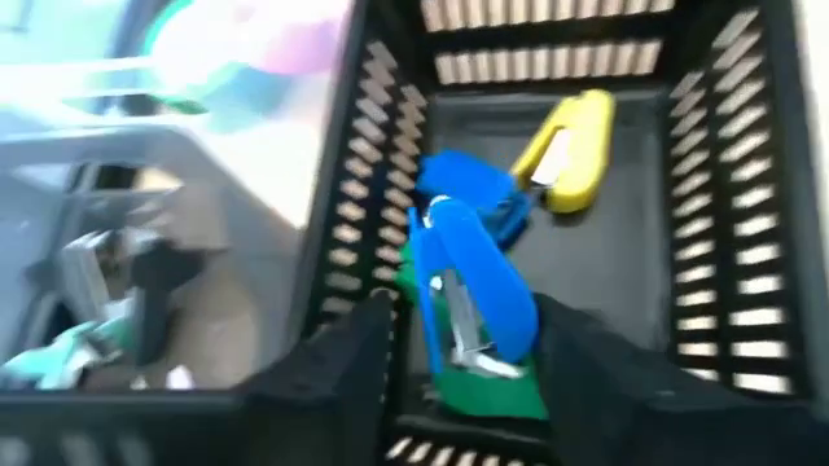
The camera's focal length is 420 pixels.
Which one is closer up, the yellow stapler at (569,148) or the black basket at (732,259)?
the black basket
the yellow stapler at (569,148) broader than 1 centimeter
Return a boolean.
true
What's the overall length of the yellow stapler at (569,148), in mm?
39 millimeters
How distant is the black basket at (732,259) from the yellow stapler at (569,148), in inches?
2 inches
